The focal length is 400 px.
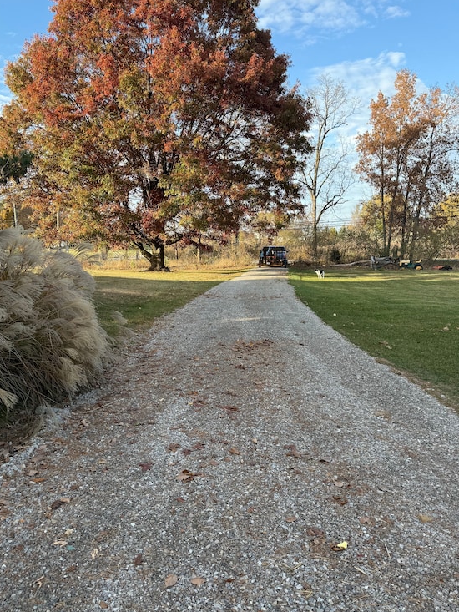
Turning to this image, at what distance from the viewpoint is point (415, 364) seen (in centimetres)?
637

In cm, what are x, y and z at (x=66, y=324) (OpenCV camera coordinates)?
(-177, 20, 431)

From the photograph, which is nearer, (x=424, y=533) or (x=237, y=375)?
(x=424, y=533)

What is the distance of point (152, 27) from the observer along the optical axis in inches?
662

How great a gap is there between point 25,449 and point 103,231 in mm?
16985

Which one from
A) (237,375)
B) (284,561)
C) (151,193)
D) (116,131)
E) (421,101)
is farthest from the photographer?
(421,101)

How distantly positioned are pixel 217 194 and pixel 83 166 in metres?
6.05

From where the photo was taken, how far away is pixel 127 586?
209cm

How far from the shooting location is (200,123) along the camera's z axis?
729 inches

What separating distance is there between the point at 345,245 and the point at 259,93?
61.7 ft

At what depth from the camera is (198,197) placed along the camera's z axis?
17.1m

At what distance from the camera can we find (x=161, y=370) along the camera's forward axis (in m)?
5.59

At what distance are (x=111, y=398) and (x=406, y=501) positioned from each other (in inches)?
123

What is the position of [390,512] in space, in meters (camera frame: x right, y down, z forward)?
(1.07, 1.37, 2.75)

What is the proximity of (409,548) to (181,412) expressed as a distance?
2.42 m

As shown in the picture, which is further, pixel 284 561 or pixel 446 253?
pixel 446 253

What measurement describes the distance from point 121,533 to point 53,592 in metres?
0.49

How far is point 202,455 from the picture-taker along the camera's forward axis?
341 cm

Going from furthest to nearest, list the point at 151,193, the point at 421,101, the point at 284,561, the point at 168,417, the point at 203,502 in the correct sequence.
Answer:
the point at 421,101, the point at 151,193, the point at 168,417, the point at 203,502, the point at 284,561

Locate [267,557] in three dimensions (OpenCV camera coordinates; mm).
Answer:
(213, 1418, 2327)

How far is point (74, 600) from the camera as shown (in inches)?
78.8

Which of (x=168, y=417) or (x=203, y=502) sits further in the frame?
(x=168, y=417)

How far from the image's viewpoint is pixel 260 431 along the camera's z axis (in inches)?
152
